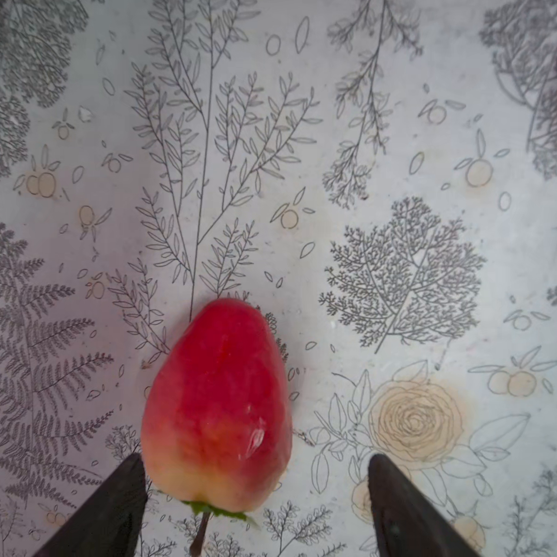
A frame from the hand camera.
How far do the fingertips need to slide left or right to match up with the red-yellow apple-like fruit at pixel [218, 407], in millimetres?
14 millimetres to the left
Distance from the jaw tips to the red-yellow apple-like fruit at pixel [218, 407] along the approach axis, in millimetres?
around 19 millimetres
